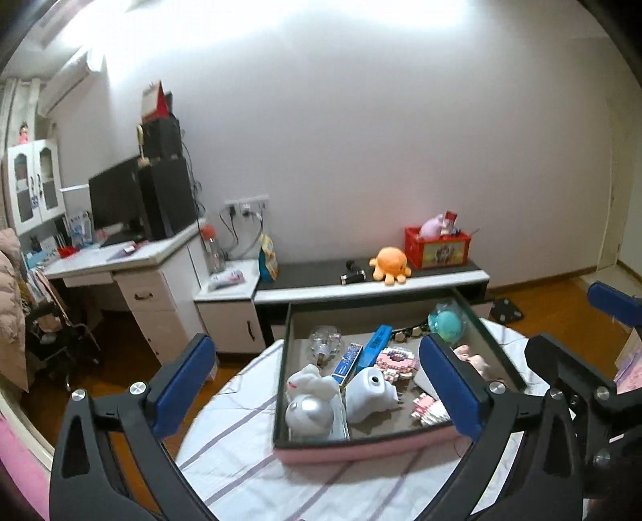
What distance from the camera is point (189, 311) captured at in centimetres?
102.1

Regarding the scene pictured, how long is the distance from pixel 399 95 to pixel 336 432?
1386mm

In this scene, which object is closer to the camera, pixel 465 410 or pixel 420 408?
pixel 465 410

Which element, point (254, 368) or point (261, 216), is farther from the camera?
point (261, 216)

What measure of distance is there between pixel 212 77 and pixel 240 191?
69.0 cm

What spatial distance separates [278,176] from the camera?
3.964 ft

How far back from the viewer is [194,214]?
1.183 metres

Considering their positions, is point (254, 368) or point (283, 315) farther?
point (283, 315)

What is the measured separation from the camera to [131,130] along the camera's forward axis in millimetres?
1047

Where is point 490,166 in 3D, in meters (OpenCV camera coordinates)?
(1.072, -0.595, 1.146)

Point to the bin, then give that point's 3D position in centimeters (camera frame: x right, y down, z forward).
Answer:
[361,443], at (4.2, 16.1, 17.6)

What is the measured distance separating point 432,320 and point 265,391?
0.265 metres

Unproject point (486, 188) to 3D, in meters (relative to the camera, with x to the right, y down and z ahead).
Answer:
(1.059, -0.462, 1.207)

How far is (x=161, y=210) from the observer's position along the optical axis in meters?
0.933

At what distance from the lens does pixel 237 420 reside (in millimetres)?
249

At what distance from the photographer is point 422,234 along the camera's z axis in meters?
1.194

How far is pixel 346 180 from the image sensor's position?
121.6 cm

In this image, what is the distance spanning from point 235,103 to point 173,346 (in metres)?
1.253
